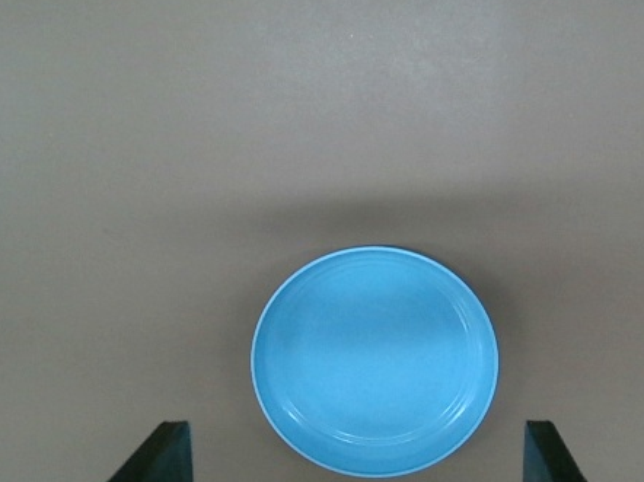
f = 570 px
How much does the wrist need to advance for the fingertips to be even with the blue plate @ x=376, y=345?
11.7 inches

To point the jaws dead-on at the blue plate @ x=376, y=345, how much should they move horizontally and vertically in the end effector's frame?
left: 0.2 inches and down: 2.7 inches

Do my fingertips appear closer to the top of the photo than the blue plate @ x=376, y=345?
no

